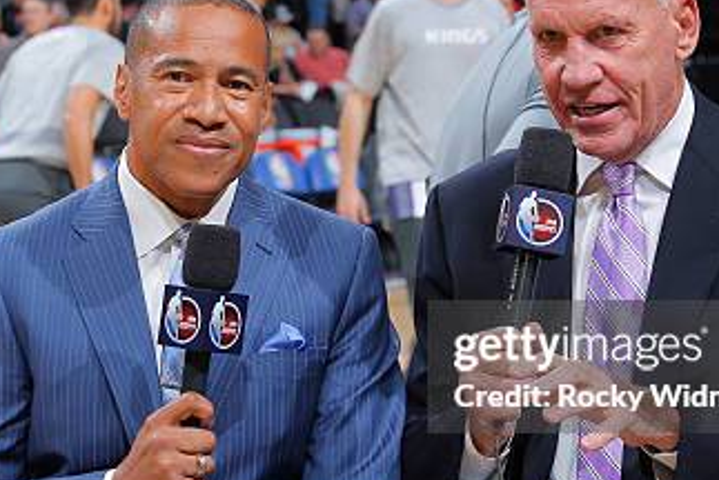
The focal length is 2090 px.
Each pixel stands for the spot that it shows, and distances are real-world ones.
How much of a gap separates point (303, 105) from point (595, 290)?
11.6m

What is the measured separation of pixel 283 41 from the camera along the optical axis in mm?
15077

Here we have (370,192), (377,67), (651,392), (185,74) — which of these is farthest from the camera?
(370,192)

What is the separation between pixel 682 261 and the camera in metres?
2.67

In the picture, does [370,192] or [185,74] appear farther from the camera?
[370,192]

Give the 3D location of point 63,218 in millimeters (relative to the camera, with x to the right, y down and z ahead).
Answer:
(-415, -30, 2922)

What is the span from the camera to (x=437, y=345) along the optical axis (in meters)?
2.85

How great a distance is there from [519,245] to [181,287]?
1.37 feet

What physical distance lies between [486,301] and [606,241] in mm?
192

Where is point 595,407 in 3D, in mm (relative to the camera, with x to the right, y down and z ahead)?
(266, 189, 2366)

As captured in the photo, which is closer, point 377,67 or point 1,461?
point 1,461

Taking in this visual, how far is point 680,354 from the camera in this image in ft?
8.61

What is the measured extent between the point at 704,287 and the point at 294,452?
2.06 ft

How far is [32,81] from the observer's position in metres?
7.77

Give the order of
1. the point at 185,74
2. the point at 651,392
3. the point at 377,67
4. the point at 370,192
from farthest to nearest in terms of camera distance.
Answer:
1. the point at 370,192
2. the point at 377,67
3. the point at 185,74
4. the point at 651,392

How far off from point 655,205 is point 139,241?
2.35 feet

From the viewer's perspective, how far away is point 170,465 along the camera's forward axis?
8.45ft

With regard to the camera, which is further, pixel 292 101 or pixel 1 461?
pixel 292 101

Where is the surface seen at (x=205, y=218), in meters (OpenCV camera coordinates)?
(-0.22, -0.03, 2.95)

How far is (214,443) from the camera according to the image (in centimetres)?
262

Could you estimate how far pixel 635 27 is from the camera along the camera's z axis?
106 inches

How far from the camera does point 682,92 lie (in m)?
2.79

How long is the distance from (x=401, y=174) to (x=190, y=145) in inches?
156
